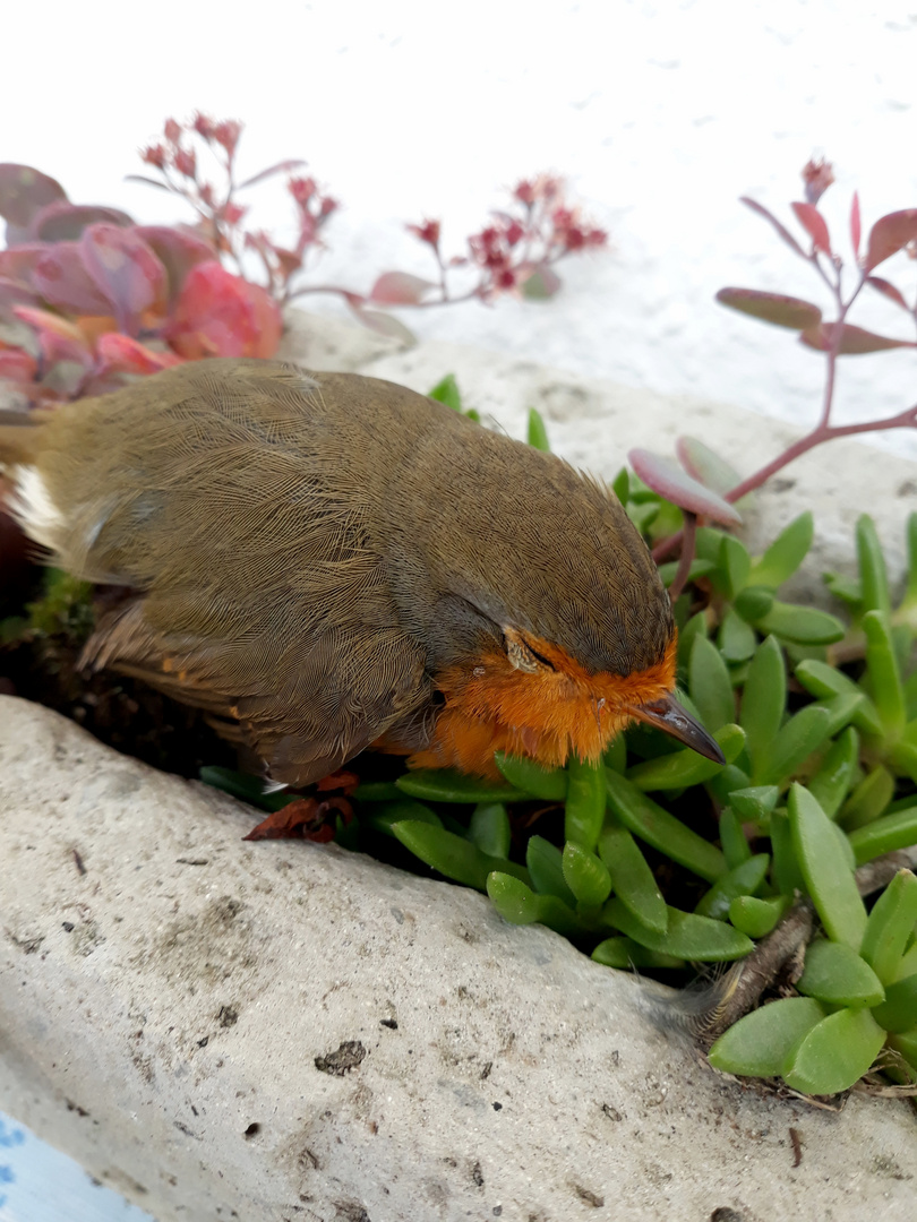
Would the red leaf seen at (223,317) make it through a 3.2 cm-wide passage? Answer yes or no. yes
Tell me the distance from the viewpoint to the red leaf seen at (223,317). 22.5 cm
